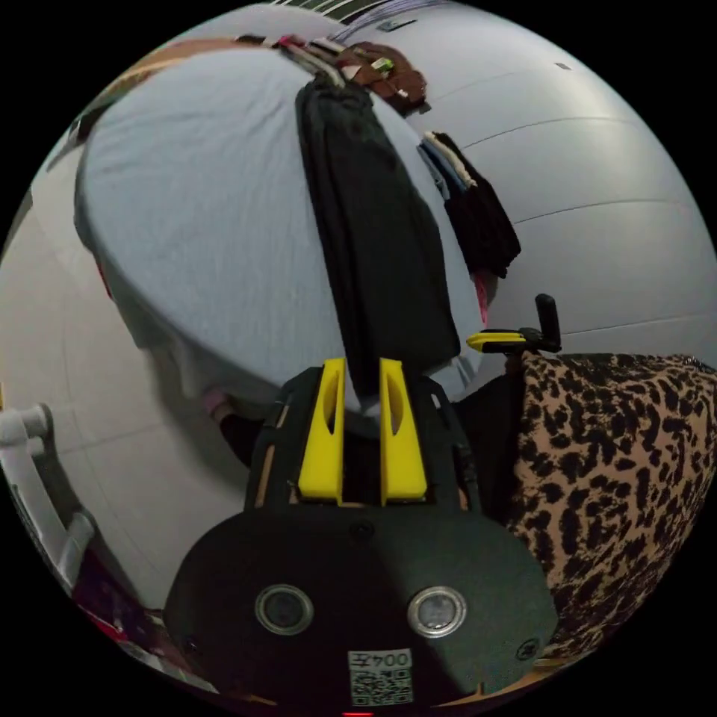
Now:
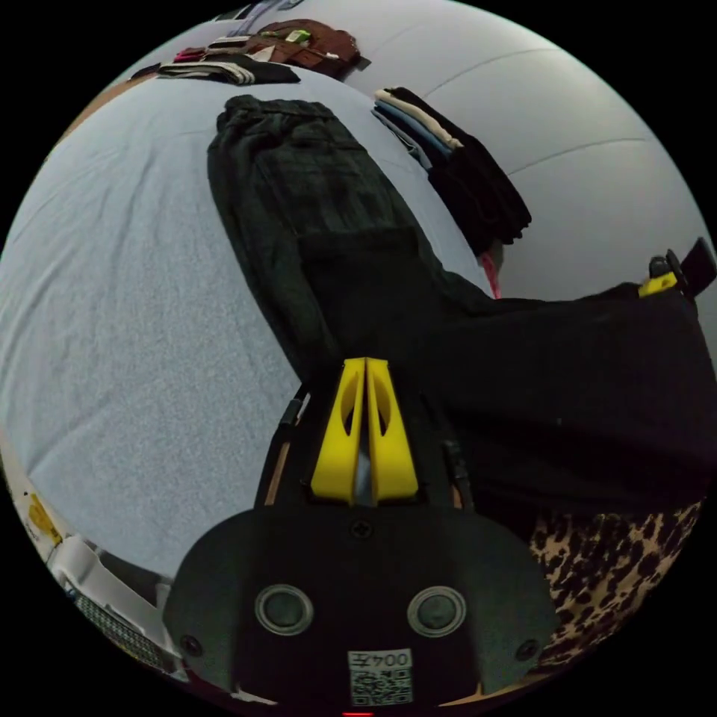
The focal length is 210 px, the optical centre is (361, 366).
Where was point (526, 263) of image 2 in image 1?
[514, 296]
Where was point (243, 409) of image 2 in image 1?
[310, 231]
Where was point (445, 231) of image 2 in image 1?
[448, 242]
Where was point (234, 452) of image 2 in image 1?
[294, 245]
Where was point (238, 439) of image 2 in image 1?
[300, 241]
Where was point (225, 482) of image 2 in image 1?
[279, 255]
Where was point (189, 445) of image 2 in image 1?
[271, 224]
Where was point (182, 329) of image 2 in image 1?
[293, 184]
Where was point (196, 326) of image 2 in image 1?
[301, 188]
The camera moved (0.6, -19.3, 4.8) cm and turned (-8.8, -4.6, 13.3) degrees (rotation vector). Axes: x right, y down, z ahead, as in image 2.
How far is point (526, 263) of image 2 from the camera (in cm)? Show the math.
Same point in image 1: (514, 296)
Lens distortion: too large to triangulate
Estimated depth ≈ 63.9 cm
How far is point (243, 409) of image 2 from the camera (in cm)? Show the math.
Same point in image 1: (310, 231)
Lens distortion: too large to triangulate
Estimated depth ≈ 13.4 cm
